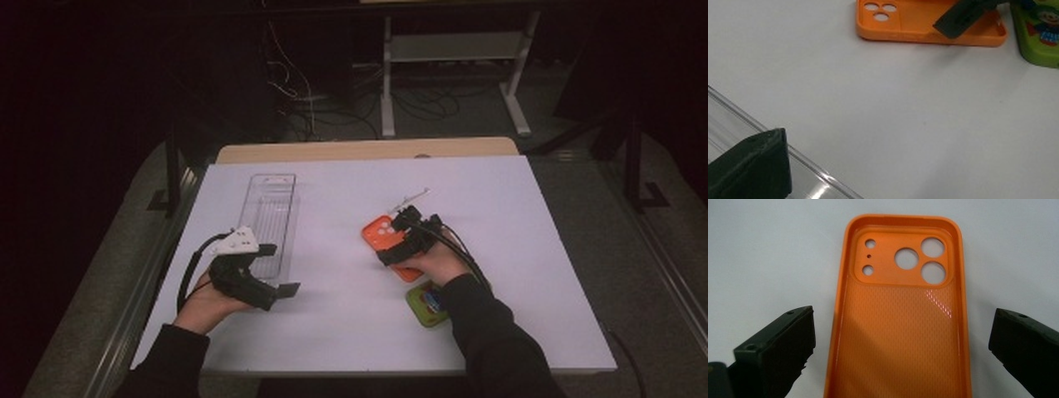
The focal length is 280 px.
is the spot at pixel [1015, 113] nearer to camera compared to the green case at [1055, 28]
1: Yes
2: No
1
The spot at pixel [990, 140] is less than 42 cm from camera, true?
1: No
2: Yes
2
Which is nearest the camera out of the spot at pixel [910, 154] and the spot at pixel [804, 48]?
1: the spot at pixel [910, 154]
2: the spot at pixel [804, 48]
1
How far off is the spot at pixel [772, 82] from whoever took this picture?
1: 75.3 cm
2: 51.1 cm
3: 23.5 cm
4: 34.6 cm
3
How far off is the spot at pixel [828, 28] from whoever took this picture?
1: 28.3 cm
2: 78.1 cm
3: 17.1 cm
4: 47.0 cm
1
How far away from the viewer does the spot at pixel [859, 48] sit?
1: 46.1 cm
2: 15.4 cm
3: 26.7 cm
3
